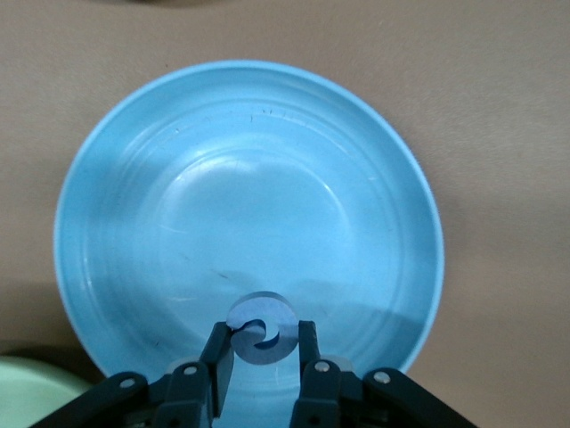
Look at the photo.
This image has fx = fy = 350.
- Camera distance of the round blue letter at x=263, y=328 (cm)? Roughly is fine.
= 15
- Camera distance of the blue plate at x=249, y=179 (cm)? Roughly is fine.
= 19
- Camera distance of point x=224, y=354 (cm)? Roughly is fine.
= 14
